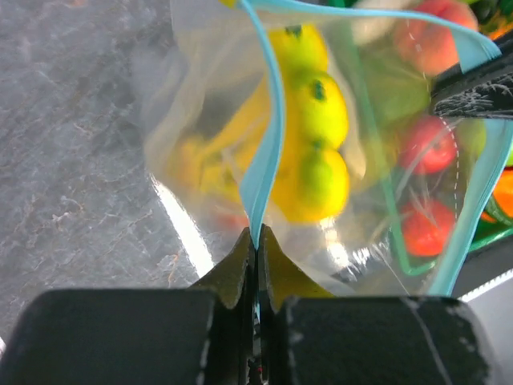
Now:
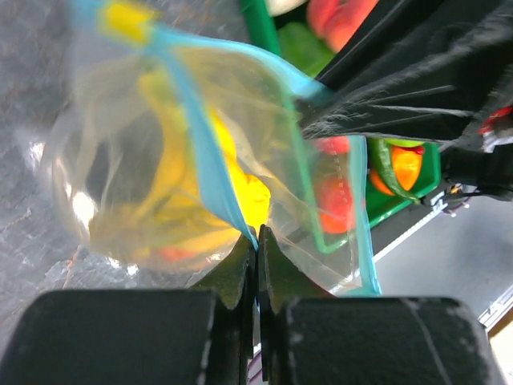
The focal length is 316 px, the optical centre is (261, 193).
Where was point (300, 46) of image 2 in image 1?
[384, 70]
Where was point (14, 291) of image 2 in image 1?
[134, 275]
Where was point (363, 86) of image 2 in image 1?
moved
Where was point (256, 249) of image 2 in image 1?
on the gripper
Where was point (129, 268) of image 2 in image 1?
hidden
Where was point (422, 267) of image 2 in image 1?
out of view
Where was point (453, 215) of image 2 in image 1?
out of view
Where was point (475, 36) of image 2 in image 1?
out of view
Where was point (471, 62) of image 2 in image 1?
out of view
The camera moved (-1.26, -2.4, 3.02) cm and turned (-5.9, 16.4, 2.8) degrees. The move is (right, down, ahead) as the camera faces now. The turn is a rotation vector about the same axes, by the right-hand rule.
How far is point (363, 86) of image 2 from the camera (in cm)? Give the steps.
In image 1: it moved, so can't triangulate
Depth by eye ≈ 13.7 cm
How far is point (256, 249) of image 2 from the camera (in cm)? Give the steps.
In image 1: it moves with the camera, so can't triangulate
Depth by eye ≈ 11.8 cm
